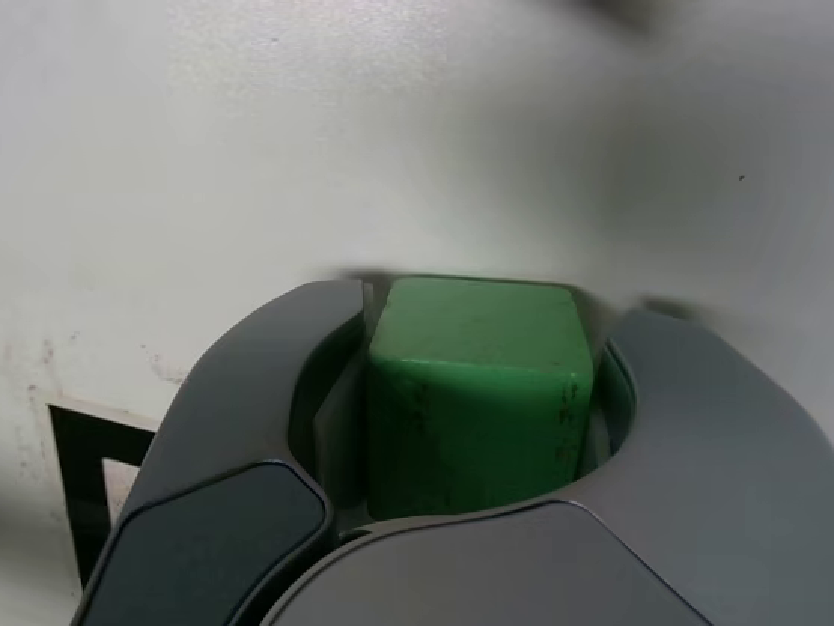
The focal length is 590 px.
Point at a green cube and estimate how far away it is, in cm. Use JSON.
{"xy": [482, 369], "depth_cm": 10.1}
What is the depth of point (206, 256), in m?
0.151
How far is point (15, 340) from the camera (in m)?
0.184
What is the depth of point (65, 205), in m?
0.152
